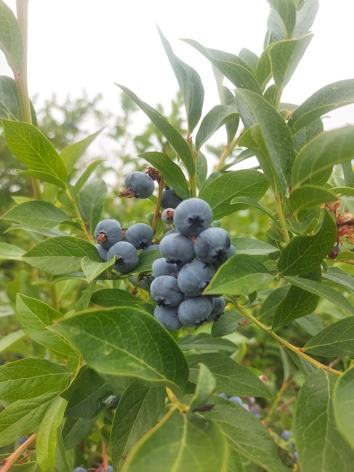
Input: which one closer to camera, the green stem at column 286, row 342 or the green leaf at column 126, row 344?
Output: the green leaf
Input: please estimate depth for the ripe blue blueberry at column 192, row 216
(Unit: cm) Round it. Write numbers in words.
Output: sixteen centimetres
Input: Based on this photo, what's the distance between the green leaf at column 126, row 344 and the green stem at column 286, row 342 (cm)? Round it. Write numbers in words.
Output: nine centimetres
Input: i need the depth for the spot at column 340, row 401
(Unit: cm) Round it. Write numbers in words.
Output: thirteen centimetres
Input: Depth reading at the spot at column 248, row 81 (cm)? Round it. Write numbers in words.
Output: nineteen centimetres
Input: Looking at this photo, what's the depth of the spot at column 148, row 333 (cm)? Round it. Write numbers in words.
Output: fourteen centimetres
Input: What depth would a depth sensor at the camera report for the spot at column 46, row 405 (cm)? Round it. Write numbers in words.
Output: twenty centimetres
